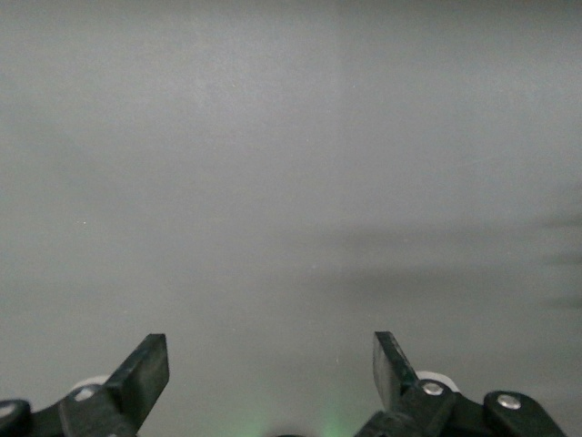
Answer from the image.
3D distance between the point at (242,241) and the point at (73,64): 372 mm
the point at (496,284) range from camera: 594 mm
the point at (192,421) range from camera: 668 mm
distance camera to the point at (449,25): 507 mm
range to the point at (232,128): 545 mm
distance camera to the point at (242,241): 586 mm
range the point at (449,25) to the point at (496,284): 417 mm
